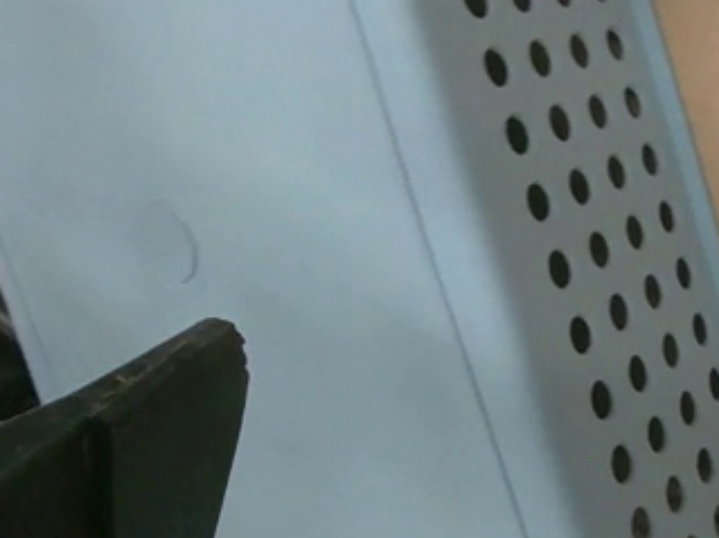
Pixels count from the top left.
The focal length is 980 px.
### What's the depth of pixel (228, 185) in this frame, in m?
0.235 meters

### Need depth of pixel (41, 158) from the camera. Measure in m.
0.287 meters

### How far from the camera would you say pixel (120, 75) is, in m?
0.252 meters

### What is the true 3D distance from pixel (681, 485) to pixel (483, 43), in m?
0.109 meters

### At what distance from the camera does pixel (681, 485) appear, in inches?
8.6 inches

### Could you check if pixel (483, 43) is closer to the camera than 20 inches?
yep

